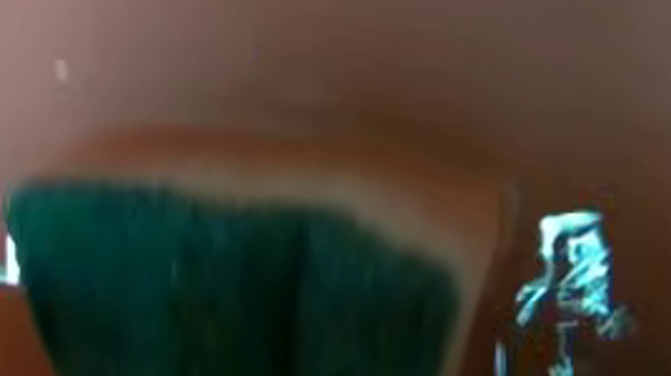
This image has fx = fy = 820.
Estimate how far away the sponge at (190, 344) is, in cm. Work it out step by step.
Actual size ≈ 4.7 cm
Edge pixels: (43, 344), (461, 344)
Apparent size = 461 − 43 = 418 px
Depth = focal length × actual size ÷ apparent size = 820 × 4.7 ÷ 418 = 9.2 cm
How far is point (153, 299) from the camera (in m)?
0.086
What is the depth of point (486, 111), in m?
0.095
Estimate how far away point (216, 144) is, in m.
0.099
